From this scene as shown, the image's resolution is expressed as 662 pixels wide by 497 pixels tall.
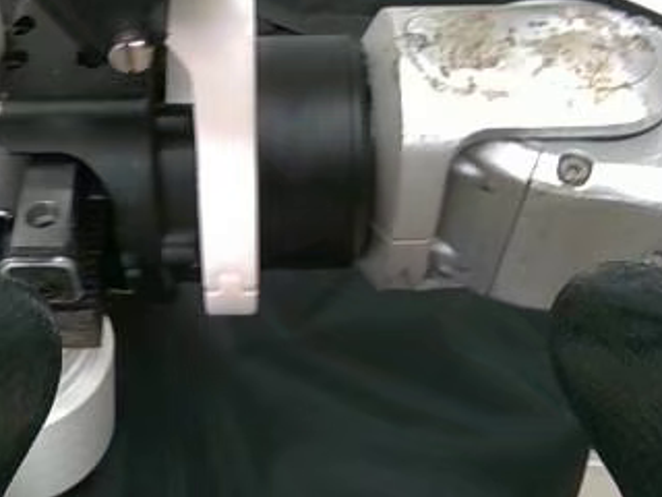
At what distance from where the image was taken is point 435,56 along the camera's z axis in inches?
6.07

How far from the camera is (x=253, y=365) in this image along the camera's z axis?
28.6cm

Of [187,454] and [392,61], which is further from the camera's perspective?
[187,454]

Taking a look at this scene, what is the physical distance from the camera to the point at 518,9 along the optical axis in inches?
6.34

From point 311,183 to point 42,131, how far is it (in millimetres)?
51

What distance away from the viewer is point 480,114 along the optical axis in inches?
5.90

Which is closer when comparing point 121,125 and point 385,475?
point 121,125

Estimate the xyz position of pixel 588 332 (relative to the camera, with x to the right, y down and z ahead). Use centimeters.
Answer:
(2.9, 1.0, 10.1)

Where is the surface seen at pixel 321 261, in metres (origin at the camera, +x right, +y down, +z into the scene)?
(-0.002, 0.003, 0.175)

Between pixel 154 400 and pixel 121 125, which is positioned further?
pixel 154 400

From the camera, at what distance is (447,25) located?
15.8 centimetres

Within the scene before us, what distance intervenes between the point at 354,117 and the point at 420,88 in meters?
0.014

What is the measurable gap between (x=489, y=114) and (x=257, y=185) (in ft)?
0.141

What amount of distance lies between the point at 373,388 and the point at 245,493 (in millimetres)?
59

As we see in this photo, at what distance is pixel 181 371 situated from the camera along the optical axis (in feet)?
0.916

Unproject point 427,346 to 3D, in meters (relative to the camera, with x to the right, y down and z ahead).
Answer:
(0.033, 0.035, 0.301)

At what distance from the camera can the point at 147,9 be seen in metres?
0.124

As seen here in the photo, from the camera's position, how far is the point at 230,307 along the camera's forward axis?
16.7 centimetres

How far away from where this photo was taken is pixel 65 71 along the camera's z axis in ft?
0.512

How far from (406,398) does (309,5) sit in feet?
0.903

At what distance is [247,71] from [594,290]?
7.3cm
